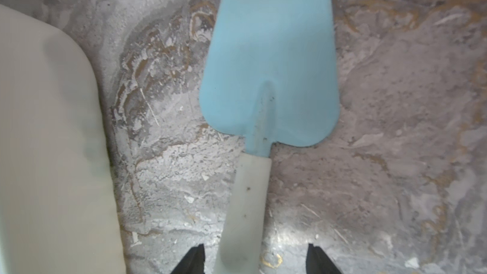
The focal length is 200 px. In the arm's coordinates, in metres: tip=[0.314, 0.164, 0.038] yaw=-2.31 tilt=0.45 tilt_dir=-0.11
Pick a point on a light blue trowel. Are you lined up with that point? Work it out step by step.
Light blue trowel: at (269, 94)
Where the gripper would land: (262, 247)
Gap right in the picture ≈ 0.000 m
Gap up in the picture ≈ 0.073 m
Picture right, in the arm's axes = (cos(yaw), sin(yaw)) = (cos(-2.31), sin(-2.31)) = (-0.674, -0.739)
Picture up, in the arm's axes = (-sin(yaw), cos(yaw)) = (0.739, -0.674)
Move = gap right × picture right + gap up × picture up = 0.000 × (-0.674, -0.739) + 0.073 × (0.739, -0.674) = (0.054, -0.049) m
Target = tip + move = (0.314, 0.164) + (0.054, -0.049) = (0.368, 0.115) m
Length of the move = √(0.054² + (-0.049)²) = 0.073 m
Lined up (within 0.02 m)? 0.073 ≥ 0.02, so no
